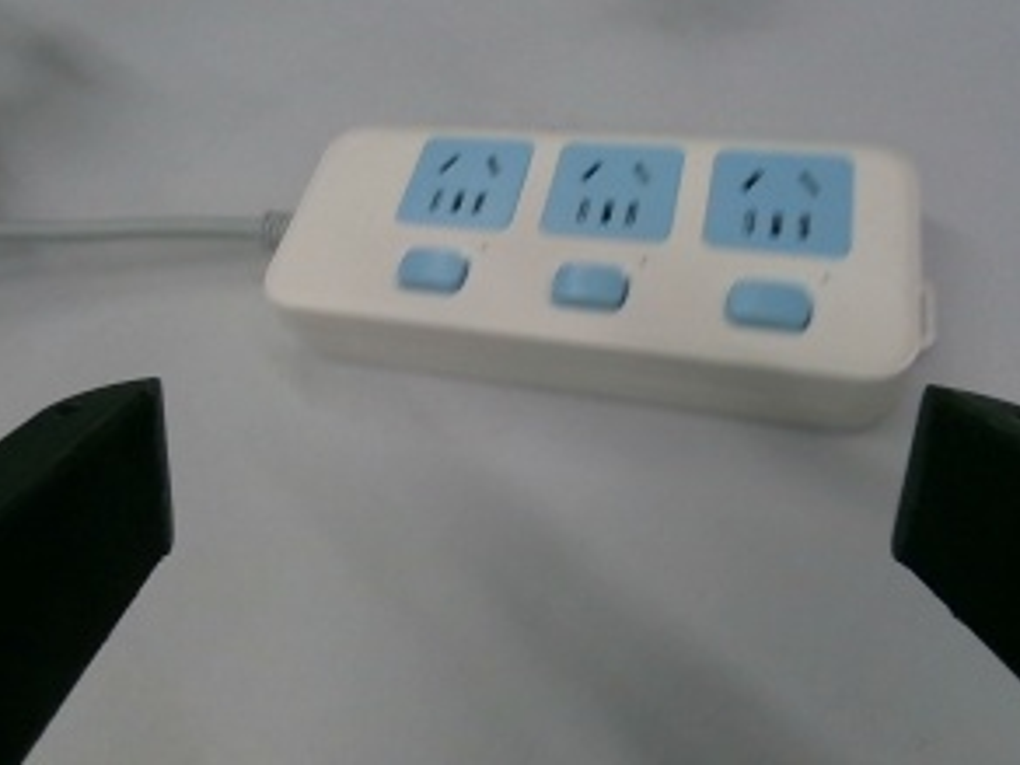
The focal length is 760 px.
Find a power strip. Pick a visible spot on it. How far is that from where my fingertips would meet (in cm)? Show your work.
Where the fingertips would meet: pixel (512, 389), depth ≈ 11.2 cm
Power strip: pixel (672, 270), depth ≈ 18.7 cm
Ahead = object depth - fingertip depth = 18.7 - 11.2 = 7.5 cm
Right of the fingertips ≈ 4.5 cm
Down from the fingertips ≈ -2.5 cm
Total distance = √(ahead² + right² + down²) = √(7.5² + 4.5² + (-2.5)²) = 9.1 cm
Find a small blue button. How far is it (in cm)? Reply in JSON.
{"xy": [592, 284], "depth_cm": 18.9}
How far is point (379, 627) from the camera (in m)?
0.185
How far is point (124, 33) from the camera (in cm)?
36.7
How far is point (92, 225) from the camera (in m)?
0.270
